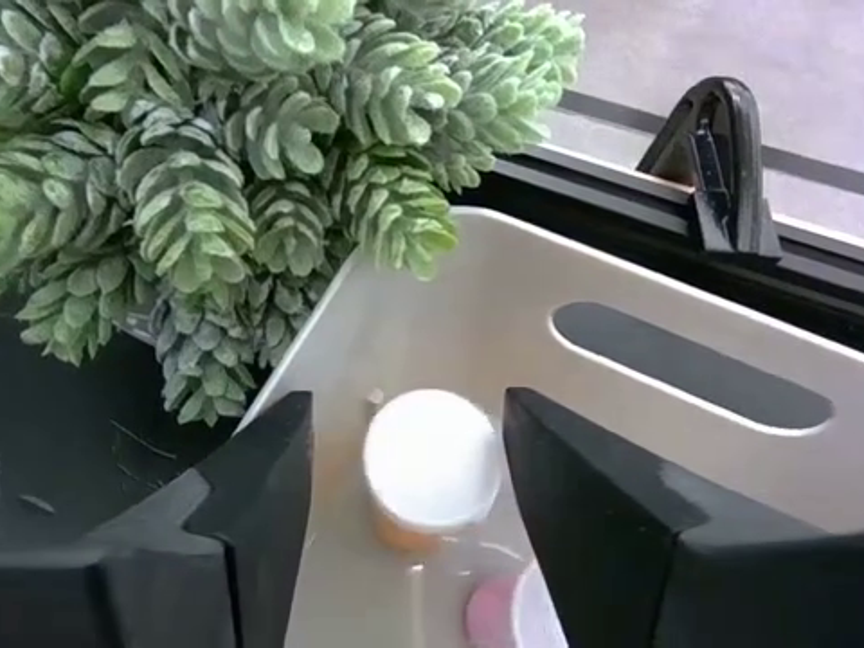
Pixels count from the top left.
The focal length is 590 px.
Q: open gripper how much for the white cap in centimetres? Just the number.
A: 2.4
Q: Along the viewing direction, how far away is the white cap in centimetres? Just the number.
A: 10.2
